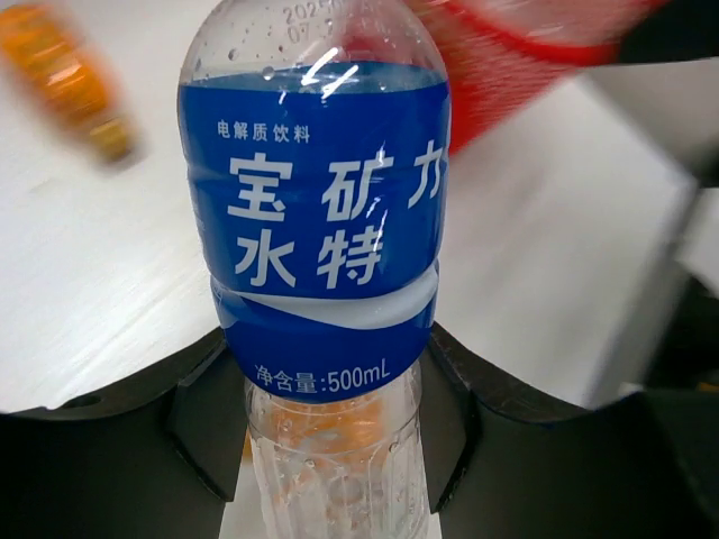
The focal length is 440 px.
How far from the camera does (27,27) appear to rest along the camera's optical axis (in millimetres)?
363

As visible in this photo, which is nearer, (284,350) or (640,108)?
(284,350)

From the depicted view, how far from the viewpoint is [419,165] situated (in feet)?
0.313

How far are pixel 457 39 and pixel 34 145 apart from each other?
35.3 cm

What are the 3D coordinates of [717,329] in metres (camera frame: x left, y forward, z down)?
(-0.419, 0.499, 0.064)

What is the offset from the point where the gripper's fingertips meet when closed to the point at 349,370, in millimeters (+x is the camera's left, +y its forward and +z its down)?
(-5, -44, 6)

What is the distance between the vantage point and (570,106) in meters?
0.592

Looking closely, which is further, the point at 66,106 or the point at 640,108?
the point at 640,108

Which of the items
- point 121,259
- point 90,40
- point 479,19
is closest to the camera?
point 479,19

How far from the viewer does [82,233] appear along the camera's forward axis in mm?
363

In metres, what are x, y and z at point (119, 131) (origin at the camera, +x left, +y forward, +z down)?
(0.208, 0.392, -0.127)

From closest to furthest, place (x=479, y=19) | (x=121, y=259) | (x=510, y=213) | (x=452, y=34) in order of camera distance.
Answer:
(x=479, y=19)
(x=452, y=34)
(x=121, y=259)
(x=510, y=213)

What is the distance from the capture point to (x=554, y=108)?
58.1 centimetres

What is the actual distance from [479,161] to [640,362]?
302 millimetres

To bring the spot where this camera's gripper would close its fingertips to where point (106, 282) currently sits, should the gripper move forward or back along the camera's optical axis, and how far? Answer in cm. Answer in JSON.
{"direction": "forward", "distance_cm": 20.9}

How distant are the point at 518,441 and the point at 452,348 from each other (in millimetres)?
63

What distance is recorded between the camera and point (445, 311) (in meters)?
0.448

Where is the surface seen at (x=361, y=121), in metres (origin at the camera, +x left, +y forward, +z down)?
(-0.002, 0.083, -0.029)

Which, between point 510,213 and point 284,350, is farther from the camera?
point 510,213

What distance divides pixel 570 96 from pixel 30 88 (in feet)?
2.042

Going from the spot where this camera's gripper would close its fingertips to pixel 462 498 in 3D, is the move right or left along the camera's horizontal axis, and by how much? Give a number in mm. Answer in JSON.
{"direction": "right", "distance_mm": 21}

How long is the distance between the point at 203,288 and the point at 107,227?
95 millimetres

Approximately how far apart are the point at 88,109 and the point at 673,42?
1.411 ft

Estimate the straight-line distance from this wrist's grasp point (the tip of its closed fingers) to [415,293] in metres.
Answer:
0.047

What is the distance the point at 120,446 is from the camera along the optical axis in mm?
50

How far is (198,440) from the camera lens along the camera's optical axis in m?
0.074

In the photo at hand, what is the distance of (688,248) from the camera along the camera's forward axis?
585mm
